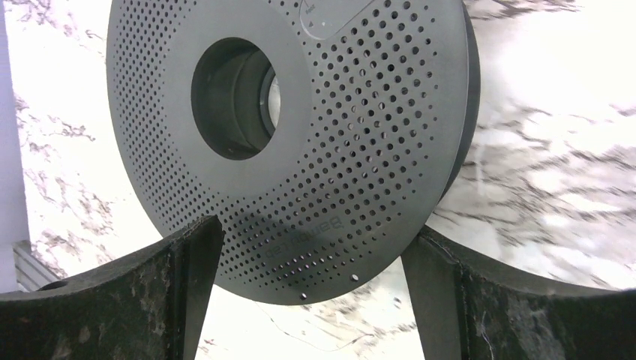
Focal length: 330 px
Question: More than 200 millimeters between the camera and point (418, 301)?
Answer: No

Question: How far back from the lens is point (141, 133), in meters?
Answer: 0.18 meters

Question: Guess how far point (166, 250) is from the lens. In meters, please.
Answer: 0.10 meters

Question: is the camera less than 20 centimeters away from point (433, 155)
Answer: Yes

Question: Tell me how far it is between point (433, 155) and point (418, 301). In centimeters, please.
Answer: 5 centimeters

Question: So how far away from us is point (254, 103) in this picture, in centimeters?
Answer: 18 centimeters

